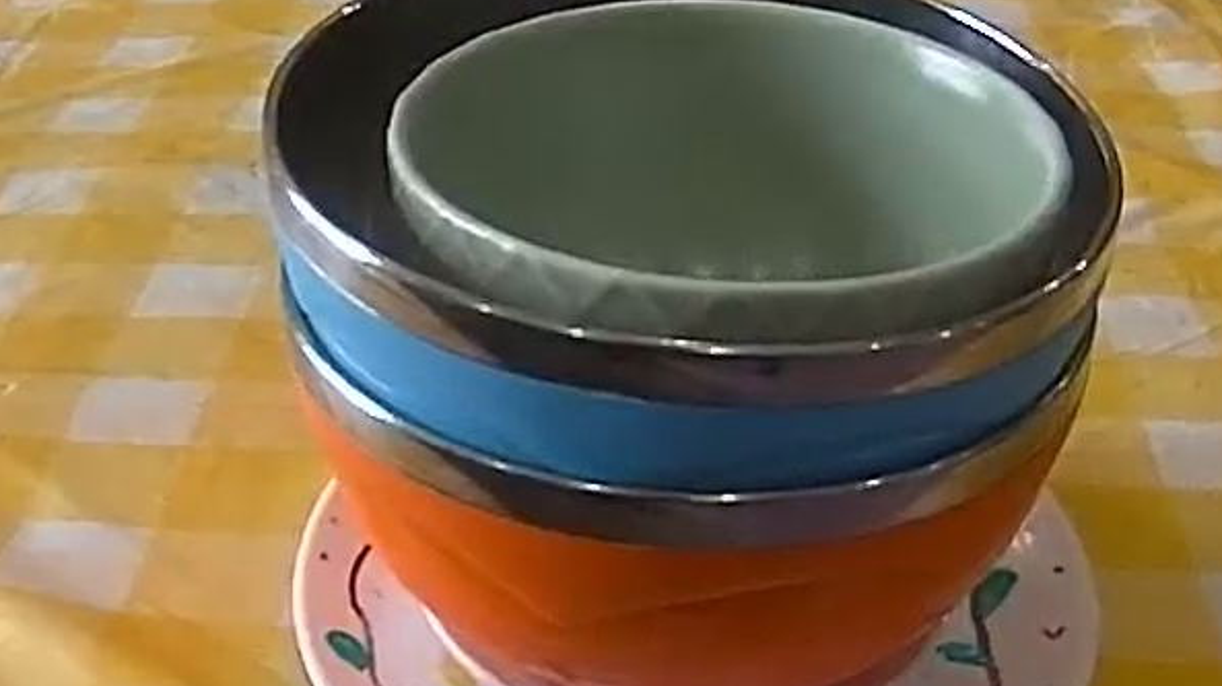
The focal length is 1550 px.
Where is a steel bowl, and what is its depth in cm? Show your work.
Location: (328, 106)
Endpoints: (263, 132), (1120, 215)
Span in the image = sqrt((1120 - 263)^2 + (215 - 132)^2) = 861 px
Physical span ≈ 11.8 cm
Depth = focal length * physical span / span in the image = 1550 * 11.8 / 861 = 21.2 cm
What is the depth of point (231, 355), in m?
0.376
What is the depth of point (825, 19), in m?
0.242
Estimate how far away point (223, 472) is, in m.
0.339
